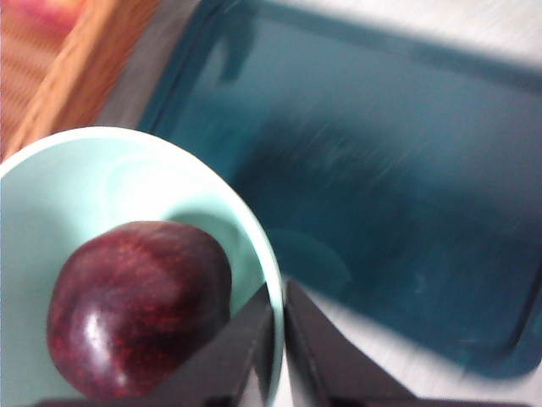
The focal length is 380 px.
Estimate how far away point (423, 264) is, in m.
0.20
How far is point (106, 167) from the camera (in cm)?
14.3
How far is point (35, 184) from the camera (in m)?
0.14
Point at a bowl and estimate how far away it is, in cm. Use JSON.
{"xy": [80, 182], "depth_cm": 14.7}
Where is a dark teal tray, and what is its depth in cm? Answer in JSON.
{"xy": [381, 152], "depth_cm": 22.3}
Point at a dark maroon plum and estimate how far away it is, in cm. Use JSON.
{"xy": [140, 300], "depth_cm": 11.2}
